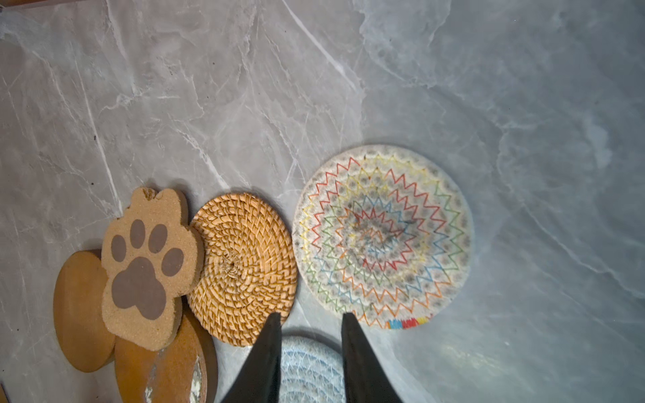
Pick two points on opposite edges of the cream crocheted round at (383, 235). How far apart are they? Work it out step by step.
Actual size ≈ 10.9 cm
Endpoints: (295, 208), (470, 263)
Apparent size = √((470 - 295)² + (263 - 208)²) = 183 px
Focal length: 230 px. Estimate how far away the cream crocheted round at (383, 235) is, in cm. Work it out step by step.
Depth = focal length · actual size / apparent size = 230 · 10.9 / 183 = 13.7 cm
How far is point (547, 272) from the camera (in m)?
0.11
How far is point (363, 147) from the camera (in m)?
0.15
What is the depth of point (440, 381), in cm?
12.7
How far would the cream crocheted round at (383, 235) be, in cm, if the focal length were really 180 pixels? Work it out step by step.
Depth = focal length · actual size / apparent size = 180 · 10.9 / 183 = 10.7 cm
